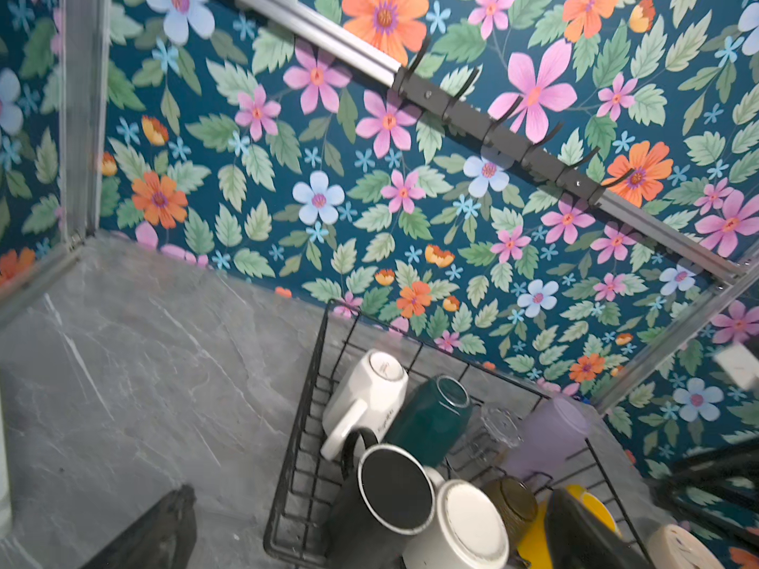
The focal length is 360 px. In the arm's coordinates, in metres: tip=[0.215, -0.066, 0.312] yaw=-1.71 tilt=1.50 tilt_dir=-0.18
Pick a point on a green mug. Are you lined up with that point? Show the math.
Green mug: at (432, 419)
Spot straight below the gripper: below the image
Gap right in the image: about 0.174 m
Gap up in the image: about 0.249 m
Image right, in the arm's axes = (cos(yaw), sin(yaw)) = (cos(-1.71), sin(-1.71)) = (-0.139, -0.990)
Image up, in the arm's axes = (-sin(yaw), cos(yaw)) = (0.990, -0.139)
Move = gap right * image right + gap up * image up = 0.174 * (-0.139, -0.990) + 0.249 * (0.990, -0.139) = (0.222, -0.207) m
Target = tip + move = (0.215, -0.066) + (0.222, -0.207) = (0.437, -0.273) m
Length of the move = sqrt(0.222^2 + (-0.207)^2) = 0.304 m
Lined up (within 0.02 m)? 0.304 >= 0.02, so no
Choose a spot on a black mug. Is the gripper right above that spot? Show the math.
Black mug: at (382, 510)
Spot straight below the gripper: below the image
Gap right in the image: about 0.100 m
Gap up in the image: about 0.122 m
Image right, in the arm's axes = (cos(yaw), sin(yaw)) = (cos(-1.71), sin(-1.71)) = (-0.139, -0.990)
Image up, in the arm's axes = (-sin(yaw), cos(yaw)) = (0.990, -0.139)
Move = gap right * image right + gap up * image up = 0.100 * (-0.139, -0.990) + 0.122 * (0.990, -0.139) = (0.107, -0.116) m
Target = tip + move = (0.215, -0.066) + (0.107, -0.116) = (0.322, -0.182) m
Length of the move = sqrt(0.107^2 + (-0.116)^2) = 0.158 m
Lined up (within 0.02 m)? 0.158 >= 0.02, so no
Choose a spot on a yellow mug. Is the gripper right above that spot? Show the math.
Yellow mug: at (532, 548)
Spot straight below the gripper: below the image
Gap right in the image: about 0.329 m
Gap up in the image: about 0.166 m
Image right, in the arm's axes = (cos(yaw), sin(yaw)) = (cos(-1.71), sin(-1.71)) = (-0.139, -0.990)
Image up, in the arm's axes = (-sin(yaw), cos(yaw)) = (0.990, -0.139)
Move = gap right * image right + gap up * image up = 0.329 * (-0.139, -0.990) + 0.166 * (0.990, -0.139) = (0.119, -0.349) m
Target = tip + move = (0.215, -0.066) + (0.119, -0.349) = (0.334, -0.415) m
Length of the move = sqrt(0.119^2 + (-0.349)^2) = 0.369 m
Lined up (within 0.02 m)? 0.369 >= 0.02, so no
